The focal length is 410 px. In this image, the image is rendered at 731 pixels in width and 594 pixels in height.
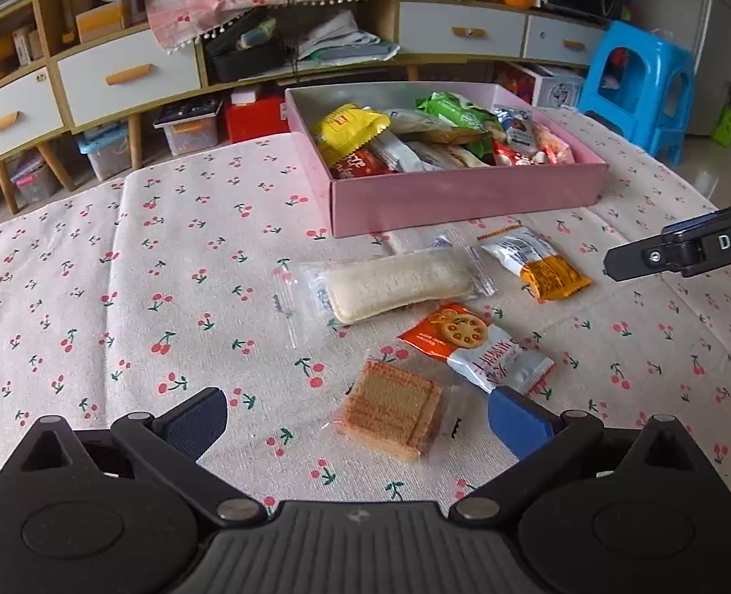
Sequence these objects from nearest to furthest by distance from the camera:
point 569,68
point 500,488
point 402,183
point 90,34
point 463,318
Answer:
1. point 500,488
2. point 463,318
3. point 402,183
4. point 90,34
5. point 569,68

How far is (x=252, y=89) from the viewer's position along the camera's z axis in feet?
3.215

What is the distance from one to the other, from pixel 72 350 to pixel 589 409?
1.017 feet

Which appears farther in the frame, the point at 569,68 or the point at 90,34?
the point at 569,68

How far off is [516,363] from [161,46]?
3.406ft

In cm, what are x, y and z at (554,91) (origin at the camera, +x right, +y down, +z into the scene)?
(70.7, -76.0, 125.6)

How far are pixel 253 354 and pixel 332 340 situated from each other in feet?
0.144

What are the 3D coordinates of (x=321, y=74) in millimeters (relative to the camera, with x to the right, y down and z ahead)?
(-118, -610, 995)

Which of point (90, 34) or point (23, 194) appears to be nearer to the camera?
point (90, 34)

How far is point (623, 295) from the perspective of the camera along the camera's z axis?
0.836 ft

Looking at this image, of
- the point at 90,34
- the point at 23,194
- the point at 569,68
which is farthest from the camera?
the point at 569,68

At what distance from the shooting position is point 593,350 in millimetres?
222

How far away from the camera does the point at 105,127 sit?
885 millimetres

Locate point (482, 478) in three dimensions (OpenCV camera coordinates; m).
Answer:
(0.054, 0.083, 0.168)

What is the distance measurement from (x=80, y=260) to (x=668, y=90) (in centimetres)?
153.9

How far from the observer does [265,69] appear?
92.3 cm

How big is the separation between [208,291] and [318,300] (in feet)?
0.234

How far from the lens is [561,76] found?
1210mm

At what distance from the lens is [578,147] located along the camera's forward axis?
13.15 inches

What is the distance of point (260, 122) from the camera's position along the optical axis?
1.027 metres

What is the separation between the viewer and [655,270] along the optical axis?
0.174 meters

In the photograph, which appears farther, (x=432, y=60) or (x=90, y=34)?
(x=432, y=60)

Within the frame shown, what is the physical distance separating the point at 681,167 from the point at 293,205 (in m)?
1.631
